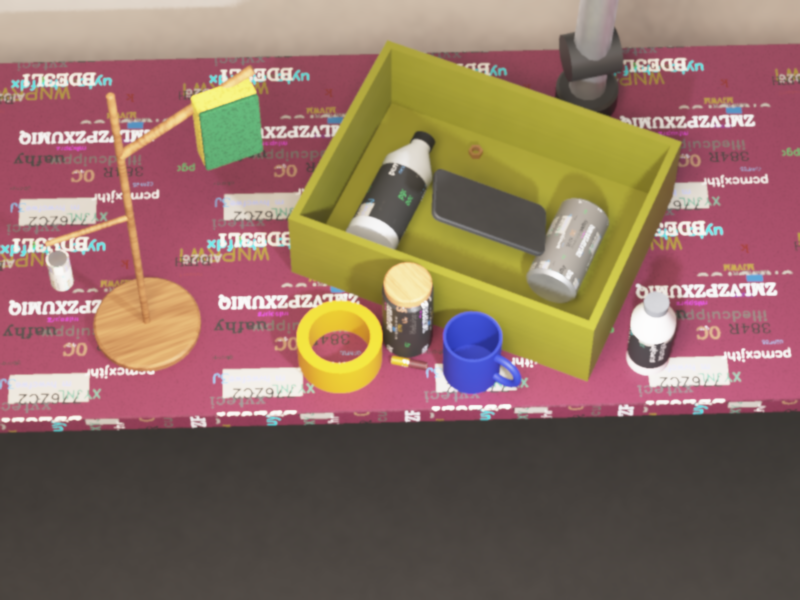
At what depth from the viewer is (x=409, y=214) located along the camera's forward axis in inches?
125.33

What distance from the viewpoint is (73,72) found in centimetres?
335.9

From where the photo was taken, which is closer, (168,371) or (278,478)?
(168,371)

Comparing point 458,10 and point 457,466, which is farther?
point 457,466

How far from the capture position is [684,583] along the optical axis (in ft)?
12.790

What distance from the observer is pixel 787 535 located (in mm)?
3942

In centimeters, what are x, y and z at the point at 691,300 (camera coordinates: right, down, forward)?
(36.4, 0.1, 316.9)

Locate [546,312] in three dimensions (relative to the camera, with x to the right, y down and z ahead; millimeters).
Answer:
(174, 15, 3018)

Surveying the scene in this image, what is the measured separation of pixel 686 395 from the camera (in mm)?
3096

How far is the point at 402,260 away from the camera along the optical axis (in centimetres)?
305.8

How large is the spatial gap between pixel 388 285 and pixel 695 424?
45.36 inches

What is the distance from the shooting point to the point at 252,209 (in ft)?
10.638

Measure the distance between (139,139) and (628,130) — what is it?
66.6 cm

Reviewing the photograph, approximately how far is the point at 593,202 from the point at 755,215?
0.207 metres

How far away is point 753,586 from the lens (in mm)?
3896

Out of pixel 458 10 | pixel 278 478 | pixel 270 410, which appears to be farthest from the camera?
pixel 278 478

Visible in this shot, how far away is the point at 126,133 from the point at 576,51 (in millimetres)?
596
